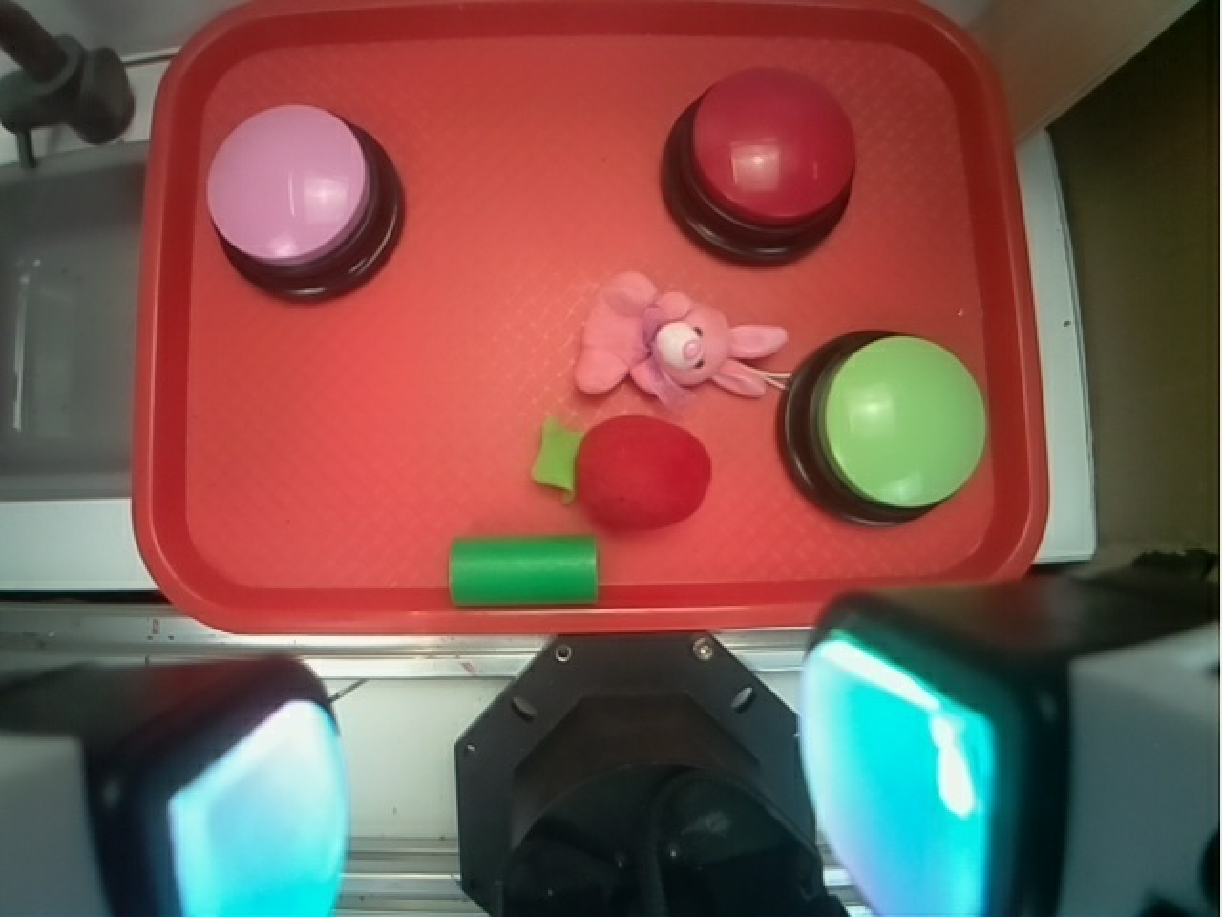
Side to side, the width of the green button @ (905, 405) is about 0.07 m.
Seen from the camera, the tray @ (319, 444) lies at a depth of 0.28 m.
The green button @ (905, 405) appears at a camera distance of 0.25 m.
